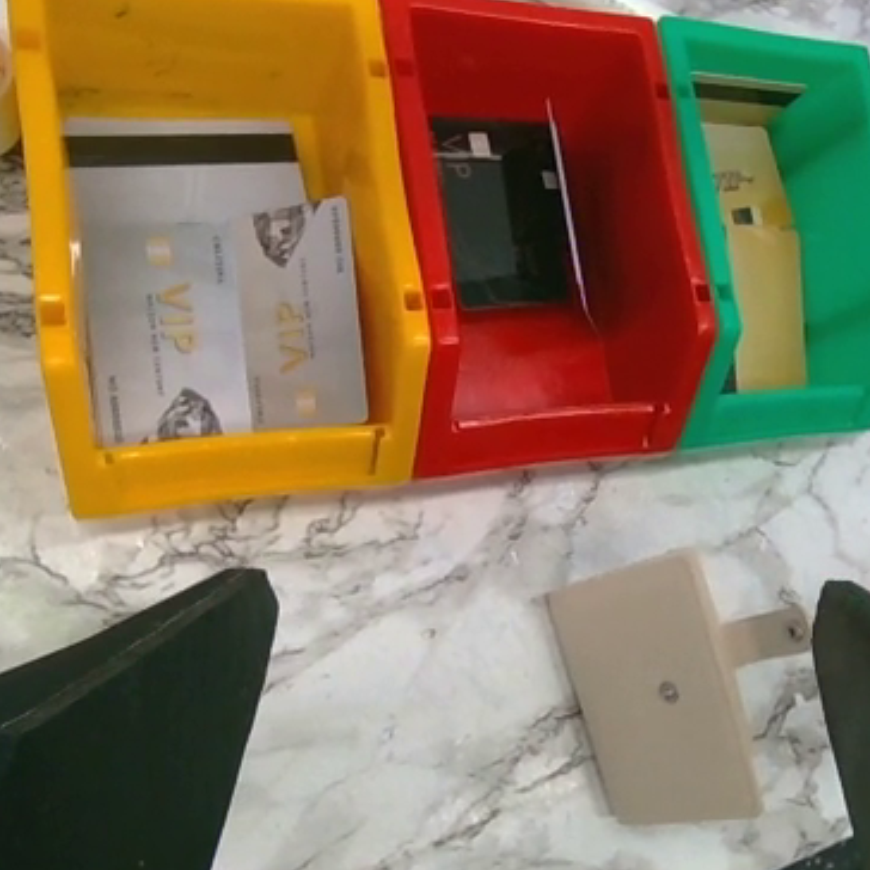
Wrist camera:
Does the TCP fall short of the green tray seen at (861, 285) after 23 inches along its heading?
no

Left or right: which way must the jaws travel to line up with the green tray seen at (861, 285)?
right

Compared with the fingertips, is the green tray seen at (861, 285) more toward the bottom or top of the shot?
top

